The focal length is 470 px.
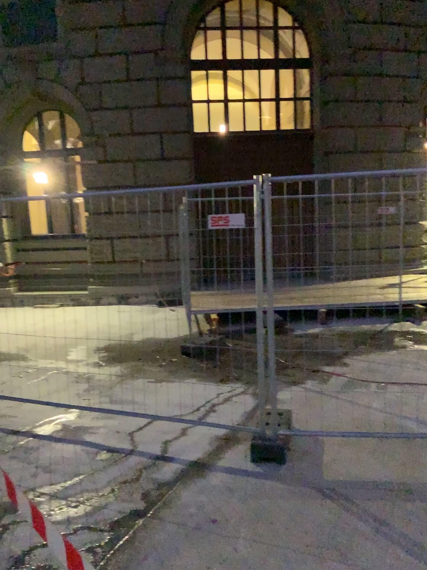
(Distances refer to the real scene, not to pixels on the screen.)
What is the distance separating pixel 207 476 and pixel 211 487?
14cm

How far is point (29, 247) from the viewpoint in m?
4.08

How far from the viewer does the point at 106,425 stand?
393cm

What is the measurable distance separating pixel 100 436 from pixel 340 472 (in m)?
1.84

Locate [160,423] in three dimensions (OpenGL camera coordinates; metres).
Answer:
(-0.44, -1.21, -3.98)

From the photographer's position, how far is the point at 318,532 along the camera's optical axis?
98.5 inches

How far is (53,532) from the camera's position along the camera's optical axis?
2564 mm

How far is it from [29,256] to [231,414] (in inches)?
87.4

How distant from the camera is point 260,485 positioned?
117 inches

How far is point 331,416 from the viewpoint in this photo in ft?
12.7

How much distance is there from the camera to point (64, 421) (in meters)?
3.99

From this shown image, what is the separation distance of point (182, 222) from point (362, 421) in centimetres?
212

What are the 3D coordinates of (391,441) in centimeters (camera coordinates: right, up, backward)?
(130, -117, -343)

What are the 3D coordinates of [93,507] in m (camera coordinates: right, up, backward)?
(-0.70, -1.34, -2.77)

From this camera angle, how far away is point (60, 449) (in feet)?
11.5

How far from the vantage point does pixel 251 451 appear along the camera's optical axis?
3.37 m
